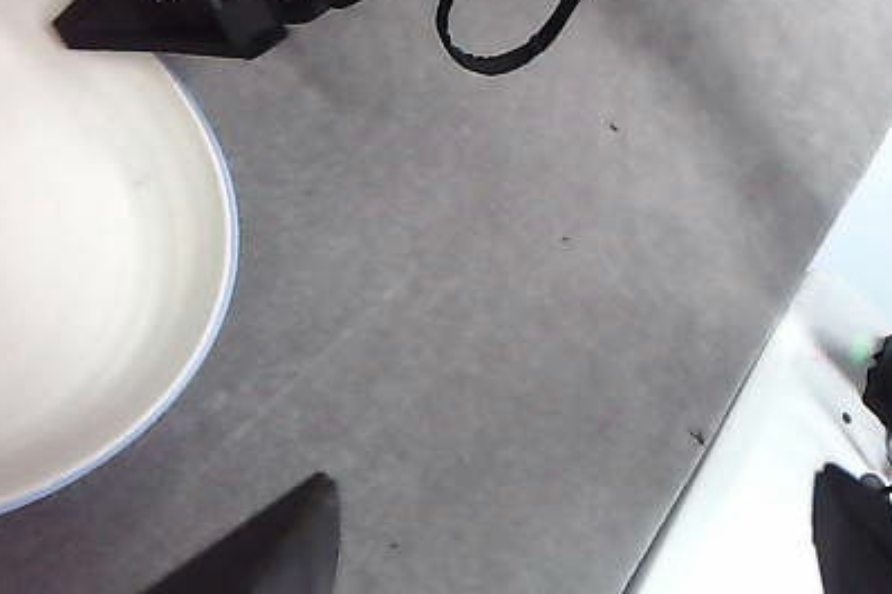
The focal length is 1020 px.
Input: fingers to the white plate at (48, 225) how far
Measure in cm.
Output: 27 cm.
